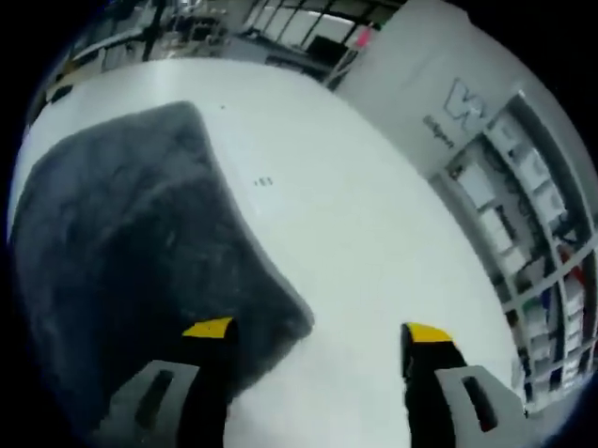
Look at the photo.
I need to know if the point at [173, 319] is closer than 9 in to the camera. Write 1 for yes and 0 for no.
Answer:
1
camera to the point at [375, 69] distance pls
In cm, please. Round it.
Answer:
180 cm
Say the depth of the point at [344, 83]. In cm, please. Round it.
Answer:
212 cm
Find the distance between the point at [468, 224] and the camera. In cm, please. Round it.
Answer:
156 cm
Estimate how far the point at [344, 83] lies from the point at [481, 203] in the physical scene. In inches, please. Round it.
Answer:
86 in
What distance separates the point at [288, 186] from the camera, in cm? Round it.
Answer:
24 cm
